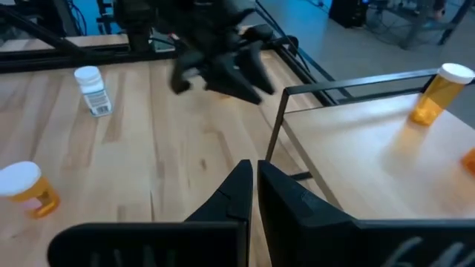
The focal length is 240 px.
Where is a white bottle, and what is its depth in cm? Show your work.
Position in the image: (87, 76)
Edges: (84, 66), (102, 115)
Size in pixels = √((102 - 84)² + (115 - 66)²) = 52 px
Actual size ≈ 9.0 cm
Distance from the camera = focal length × actual size / size in pixels = 240 × 9.0 / 52 = 41.5 cm
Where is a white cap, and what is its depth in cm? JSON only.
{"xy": [20, 175], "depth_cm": 28.1}
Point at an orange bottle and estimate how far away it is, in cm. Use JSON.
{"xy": [456, 75], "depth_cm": 21.5}
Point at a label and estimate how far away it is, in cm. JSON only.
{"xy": [98, 101], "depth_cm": 43.6}
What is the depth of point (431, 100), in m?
0.24
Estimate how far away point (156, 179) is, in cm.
36.3
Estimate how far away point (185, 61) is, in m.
0.27
